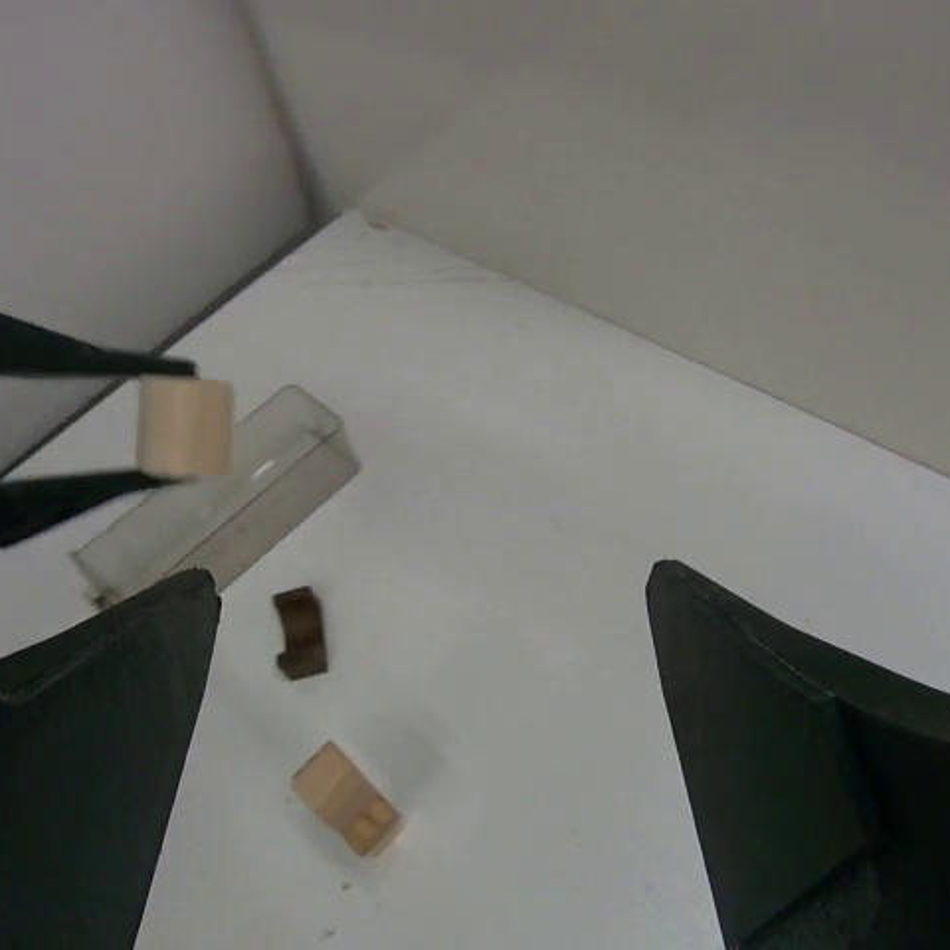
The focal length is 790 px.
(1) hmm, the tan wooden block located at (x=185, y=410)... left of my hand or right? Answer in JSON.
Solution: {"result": "left"}
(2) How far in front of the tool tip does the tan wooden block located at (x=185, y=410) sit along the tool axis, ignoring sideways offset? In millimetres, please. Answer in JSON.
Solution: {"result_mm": 95}
